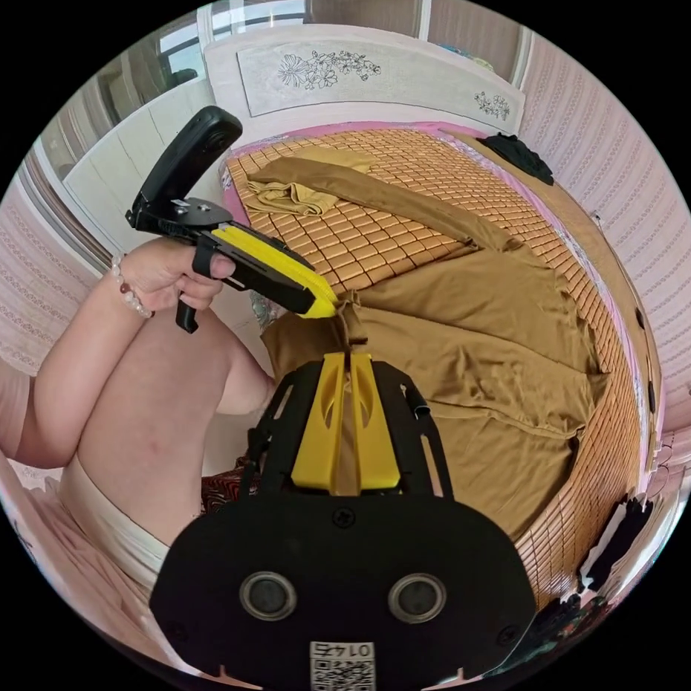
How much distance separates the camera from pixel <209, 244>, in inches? 4.5
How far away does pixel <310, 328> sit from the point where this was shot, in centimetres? 27.4
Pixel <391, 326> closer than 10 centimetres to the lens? Nope
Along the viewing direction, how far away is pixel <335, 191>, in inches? 14.0
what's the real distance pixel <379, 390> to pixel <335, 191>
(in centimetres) 42.6
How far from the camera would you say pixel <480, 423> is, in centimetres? 23.5
